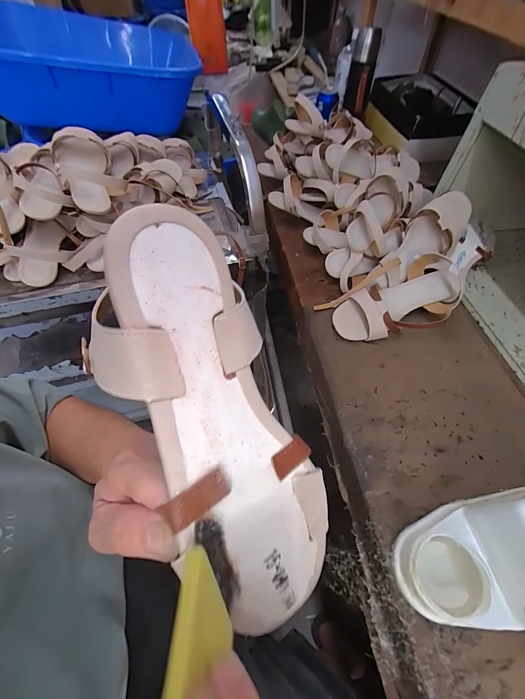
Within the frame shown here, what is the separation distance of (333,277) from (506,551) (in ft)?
1.442

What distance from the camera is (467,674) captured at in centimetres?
27.2

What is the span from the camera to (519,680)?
0.888 feet

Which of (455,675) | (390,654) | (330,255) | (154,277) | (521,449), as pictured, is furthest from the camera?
(330,255)

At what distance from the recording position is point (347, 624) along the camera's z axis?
2.533 ft

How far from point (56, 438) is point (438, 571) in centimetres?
41.4

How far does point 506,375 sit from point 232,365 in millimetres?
509

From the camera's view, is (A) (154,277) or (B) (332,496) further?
(B) (332,496)

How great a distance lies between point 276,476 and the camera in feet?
0.469

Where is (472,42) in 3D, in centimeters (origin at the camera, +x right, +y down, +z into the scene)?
(60.7, -88.9, 82.7)

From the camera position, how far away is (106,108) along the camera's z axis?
2.415ft

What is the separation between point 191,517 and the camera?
4.82 inches

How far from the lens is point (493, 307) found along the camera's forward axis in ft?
1.717

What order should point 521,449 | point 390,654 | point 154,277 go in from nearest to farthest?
point 154,277
point 390,654
point 521,449

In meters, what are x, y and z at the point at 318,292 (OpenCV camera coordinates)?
(0.108, -0.111, 0.551)

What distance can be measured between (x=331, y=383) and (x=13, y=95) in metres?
1.054

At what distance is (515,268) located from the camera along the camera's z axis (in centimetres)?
57.7

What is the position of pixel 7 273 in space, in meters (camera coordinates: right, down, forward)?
(-0.457, -0.137, 0.512)

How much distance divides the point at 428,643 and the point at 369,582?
83 millimetres

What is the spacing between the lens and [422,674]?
0.900 feet

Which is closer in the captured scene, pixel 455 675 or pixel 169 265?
pixel 169 265

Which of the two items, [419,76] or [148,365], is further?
[419,76]

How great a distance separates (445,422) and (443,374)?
81 millimetres
